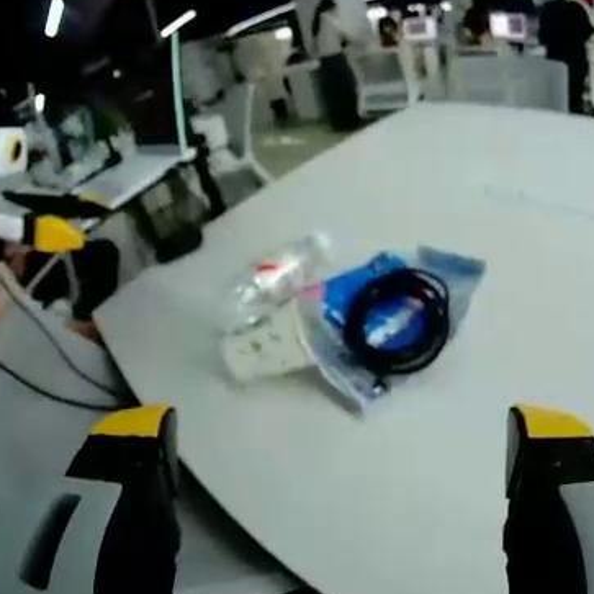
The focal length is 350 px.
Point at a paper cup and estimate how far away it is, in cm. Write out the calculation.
Location: (272, 347)
Endpoints: (258, 324), (275, 374)
Apparent span = √((275 − 258)² + (374 − 324)²) = 53 px
Physical span ≈ 4.9 cm
Depth = focal length × physical span ÷ apparent span = 350 × 4.9 ÷ 53 = 32.4 cm
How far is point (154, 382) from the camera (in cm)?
35.3
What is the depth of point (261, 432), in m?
0.28
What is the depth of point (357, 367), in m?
0.30
